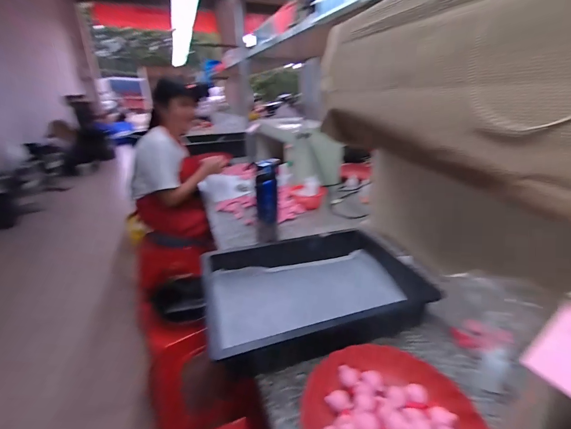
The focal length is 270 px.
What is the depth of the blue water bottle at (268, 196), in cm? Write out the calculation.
Opposite edges: (267, 159), (265, 243)
True size ≈ 25.3 cm
Size in pixels = √((267 - 265)² + (243 - 159)²) = 84 px
Depth = focal length × true size / size in pixels = 270 × 25.3 / 84 = 81.3 cm
